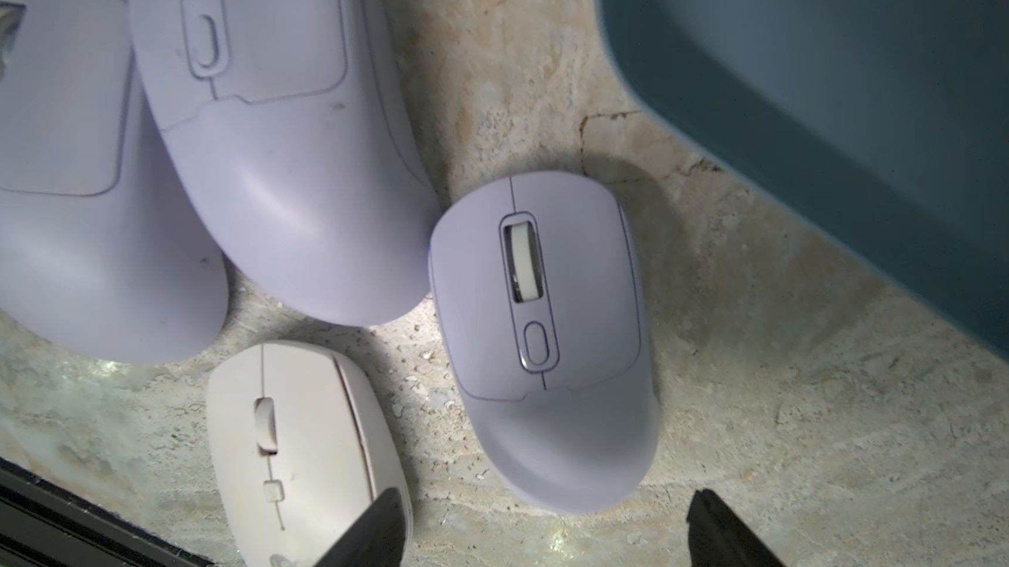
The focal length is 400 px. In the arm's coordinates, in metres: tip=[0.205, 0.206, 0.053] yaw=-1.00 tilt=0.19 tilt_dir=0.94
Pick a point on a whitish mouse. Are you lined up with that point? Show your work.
Whitish mouse: at (295, 453)
Where the gripper would land: (545, 471)
Error right in the picture: about -0.081 m
Error up in the picture: about -0.007 m, ignoring height (the point only appears above the landing spot because of the viewpoint)
Picture right, in the arm's axes = (cos(yaw), sin(yaw)) = (cos(-1.00), sin(-1.00)) = (0.540, -0.841)
Picture up, in the arm's axes = (-sin(yaw), cos(yaw)) = (0.841, 0.540)
Move = error right * picture right + error up * picture up = -0.081 * (0.540, -0.841) + (-0.007) * (0.841, 0.540) = (-0.050, 0.064) m
Goal = tip + move = (0.205, 0.206) + (-0.050, 0.064) = (0.155, 0.270) m
Distance to move = sqrt((-0.050)^2 + 0.064^2) = 0.081 m
Lined up (within 0.02 m)? 0.081 >= 0.02, so no
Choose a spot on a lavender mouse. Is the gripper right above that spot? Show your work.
Lavender mouse: at (542, 344)
Where the gripper would land: (545, 471)
Error right in the picture: about -0.001 m
Error up in the picture: about 0.033 m
Picture right, in the arm's axes = (cos(yaw), sin(yaw)) = (cos(-1.00), sin(-1.00)) = (0.540, -0.841)
Picture up, in the arm's axes = (-sin(yaw), cos(yaw)) = (0.841, 0.540)
Move = error right * picture right + error up * picture up = -0.001 * (0.540, -0.841) + 0.033 * (0.841, 0.540) = (0.027, 0.019) m
Goal = tip + move = (0.205, 0.206) + (0.027, 0.019) = (0.232, 0.225) m
Distance to move = sqrt(0.027^2 + 0.019^2) = 0.033 m
Lined up (within 0.02 m)? 0.033 >= 0.02, so no
